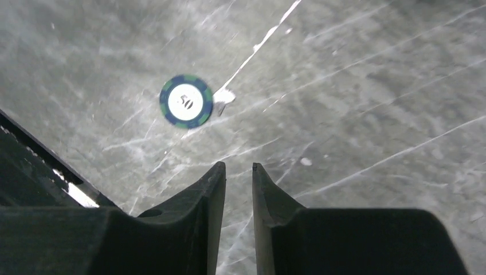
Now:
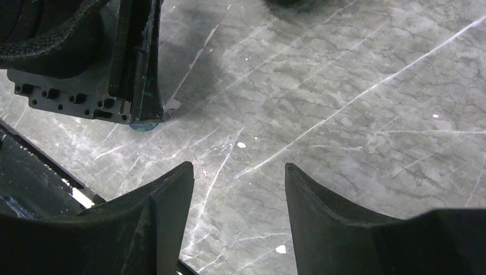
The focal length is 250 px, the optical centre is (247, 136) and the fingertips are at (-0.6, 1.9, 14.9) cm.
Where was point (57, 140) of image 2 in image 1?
[46, 116]
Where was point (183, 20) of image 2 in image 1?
out of view
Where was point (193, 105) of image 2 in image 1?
[251, 102]
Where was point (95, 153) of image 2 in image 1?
[104, 143]
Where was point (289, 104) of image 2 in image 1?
[376, 122]
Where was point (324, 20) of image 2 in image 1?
[447, 20]
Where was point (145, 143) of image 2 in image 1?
[177, 141]
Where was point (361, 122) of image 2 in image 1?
[455, 157]
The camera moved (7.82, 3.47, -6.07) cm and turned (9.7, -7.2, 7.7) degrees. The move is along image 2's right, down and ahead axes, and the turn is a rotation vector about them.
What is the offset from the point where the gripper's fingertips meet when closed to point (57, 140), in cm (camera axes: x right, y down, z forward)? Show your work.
Match in image 1: (46, 116)
Lens distortion: small
Corrected for the turn = (46, 116) rotated by (-9.7, 7.2, -7.7) degrees = (94, 181)
Shift in y = 181 − 140 = 41 px
Pixels from centre = 181 − 136 = 45 px
Depth = (focal length × move down − pixels from centre × move ahead) / shift = (250 × 3.47 − 45 × (-6.07)) / 41 = (867.5 − (-273.15)) / 41 = 1140.65 / 41 = 27.8 cm
Right of the camera ≈ -21.5 cm
Down from the camera ≈ 0.4 cm
Offset = (right, down, depth) − fingertips = (-21.5, 0.4, 27.8) − (-0.6, 1.9, 14.9) = (-20.9, -1.5, 12.9) cm
If I closed now, would that point be between the fingertips? no
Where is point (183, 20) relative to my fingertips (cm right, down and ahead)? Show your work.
Match in image 1: out of view, so can't triangulate
Depth ≈ 24.5 cm
Right of the camera = (x − centre x) × depth / focal length = (183 − 247) × 24.5 / 250 = -6.3 cm
Down from the camera = (y − centre y) × depth / focal length = (20 − 136) × 24.5 / 250 = -11.4 cm
Offset = (right, down, depth) − fingertips = (-6.3, -11.4, 24.5) − (-0.6, 1.9, 14.9) = (-5.7, -13.3, 9.6) cm
If I closed now, would that point be between the fingertips? no
